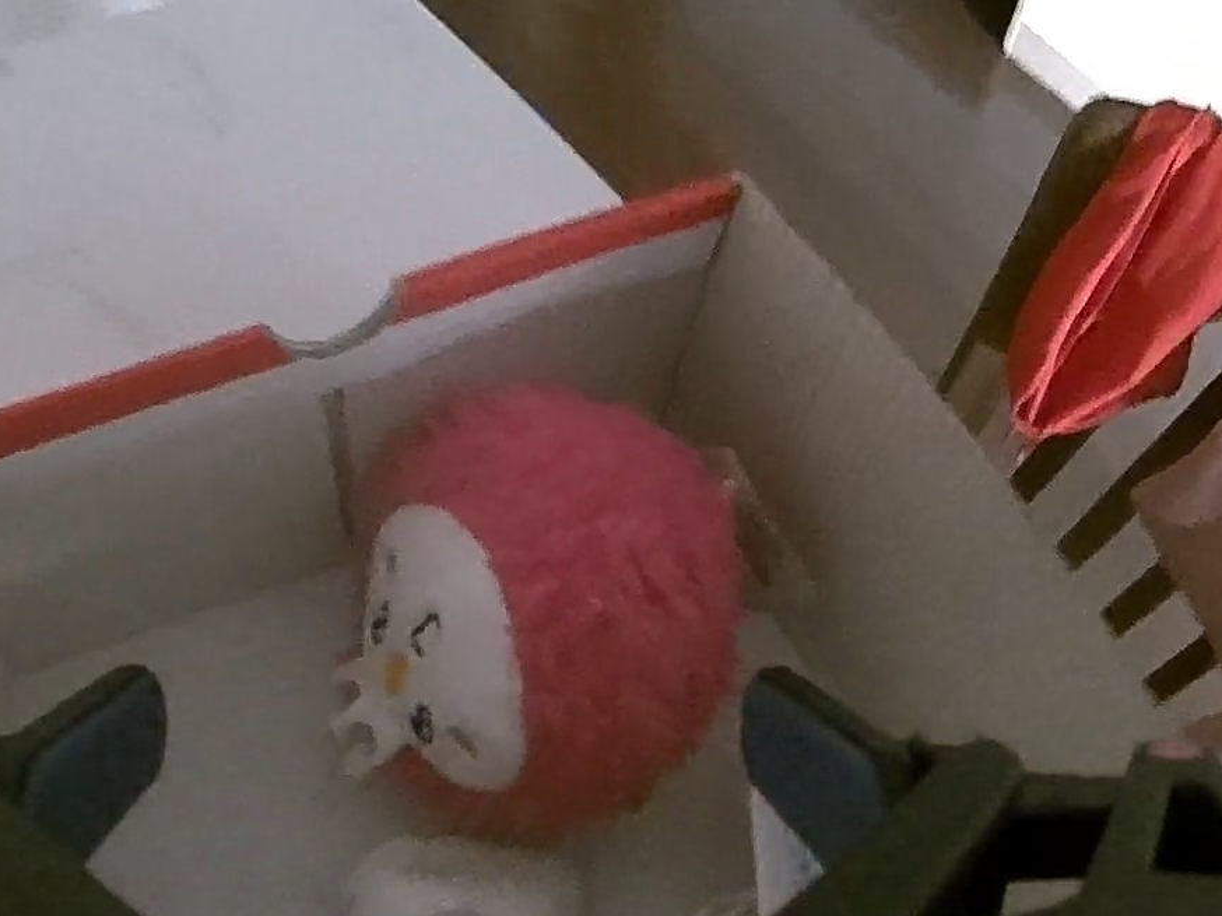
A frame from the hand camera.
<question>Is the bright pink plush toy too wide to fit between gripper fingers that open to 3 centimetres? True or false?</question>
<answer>True.</answer>
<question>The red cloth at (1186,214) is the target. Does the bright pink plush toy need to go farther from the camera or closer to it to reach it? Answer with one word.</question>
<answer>farther</answer>
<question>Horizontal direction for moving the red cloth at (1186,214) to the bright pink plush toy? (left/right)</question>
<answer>left</answer>
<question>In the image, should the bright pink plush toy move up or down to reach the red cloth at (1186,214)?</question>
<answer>up</answer>
